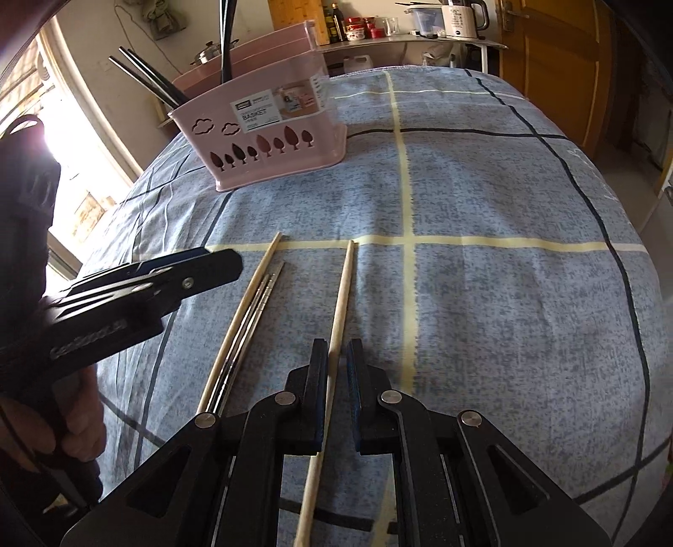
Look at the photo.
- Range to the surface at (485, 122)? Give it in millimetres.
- around 212 millimetres
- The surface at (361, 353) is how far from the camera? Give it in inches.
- around 4 inches
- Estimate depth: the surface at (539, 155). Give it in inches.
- around 6 inches
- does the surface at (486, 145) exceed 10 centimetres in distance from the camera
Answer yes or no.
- yes
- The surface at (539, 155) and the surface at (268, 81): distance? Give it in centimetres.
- around 25 centimetres
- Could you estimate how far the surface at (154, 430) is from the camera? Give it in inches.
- around 5 inches
